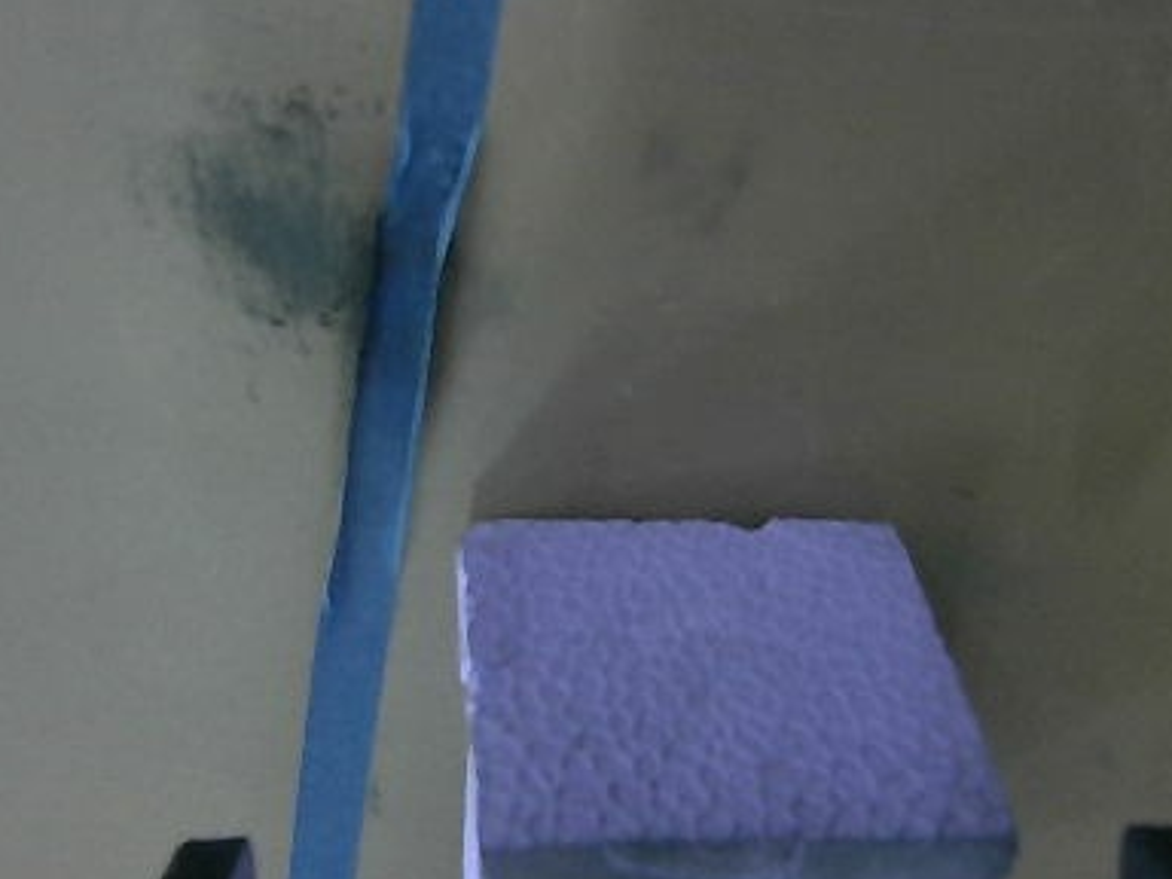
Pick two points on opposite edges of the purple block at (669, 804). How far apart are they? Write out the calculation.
True size ≈ 5.6 cm
Opposite edges: (468, 804), (1005, 804)
Size in the image = 1005 − 468 = 537 px
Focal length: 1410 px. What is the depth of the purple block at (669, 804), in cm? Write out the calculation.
Depth = focal length × true size / size in the image = 1410 × 5.6 / 537 = 14.7 cm
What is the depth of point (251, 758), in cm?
20.8
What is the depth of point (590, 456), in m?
0.19
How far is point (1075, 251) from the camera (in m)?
0.18
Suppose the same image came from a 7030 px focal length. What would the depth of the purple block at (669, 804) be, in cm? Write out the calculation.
Depth = focal length × true size / size in the image = 7030 × 5.6 / 537 = 73.3 cm
